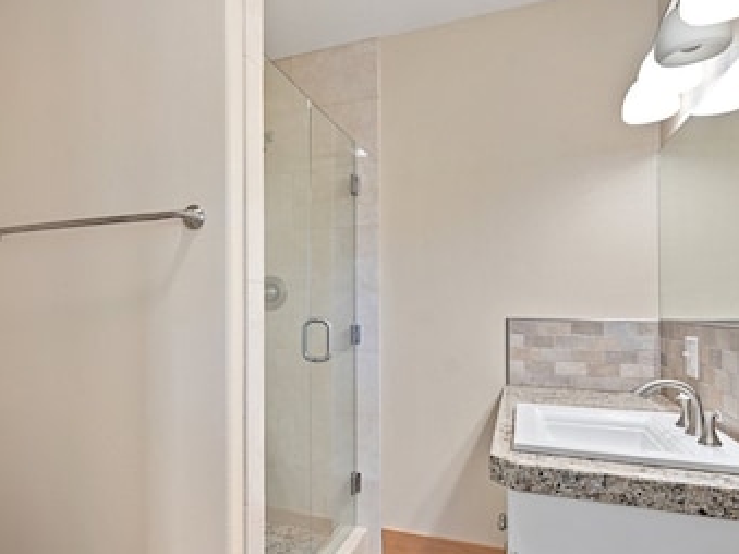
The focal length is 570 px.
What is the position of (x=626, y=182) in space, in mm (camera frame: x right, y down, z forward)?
(889, -335, 2355)

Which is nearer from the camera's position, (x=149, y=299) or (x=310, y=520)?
(x=149, y=299)

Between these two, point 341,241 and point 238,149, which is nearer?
point 238,149

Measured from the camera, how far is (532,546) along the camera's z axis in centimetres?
117

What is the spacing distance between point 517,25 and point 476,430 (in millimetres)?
1635

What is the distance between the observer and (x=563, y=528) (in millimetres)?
1161

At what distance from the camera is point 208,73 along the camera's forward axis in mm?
1364

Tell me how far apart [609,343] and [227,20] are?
177 cm

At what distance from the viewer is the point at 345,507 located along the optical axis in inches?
96.9

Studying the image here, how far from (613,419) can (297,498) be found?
3.59 ft

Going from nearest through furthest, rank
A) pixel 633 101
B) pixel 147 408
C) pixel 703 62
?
pixel 147 408 → pixel 703 62 → pixel 633 101

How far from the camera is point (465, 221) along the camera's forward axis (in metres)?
2.51

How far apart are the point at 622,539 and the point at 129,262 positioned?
1.23 meters

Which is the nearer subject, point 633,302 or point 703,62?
point 703,62

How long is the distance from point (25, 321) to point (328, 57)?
184cm

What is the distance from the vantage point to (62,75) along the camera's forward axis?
148 cm

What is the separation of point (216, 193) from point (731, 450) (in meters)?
1.24

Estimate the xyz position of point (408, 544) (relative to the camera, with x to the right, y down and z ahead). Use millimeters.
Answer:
(146, 1156, 2478)

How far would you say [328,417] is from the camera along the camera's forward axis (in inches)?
92.3

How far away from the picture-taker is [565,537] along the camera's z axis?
3.80 feet

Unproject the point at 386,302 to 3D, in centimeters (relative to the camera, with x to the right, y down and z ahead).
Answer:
(5, 12, 257)

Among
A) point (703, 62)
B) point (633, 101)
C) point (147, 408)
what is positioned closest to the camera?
point (147, 408)

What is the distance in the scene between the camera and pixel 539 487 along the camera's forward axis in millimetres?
1158
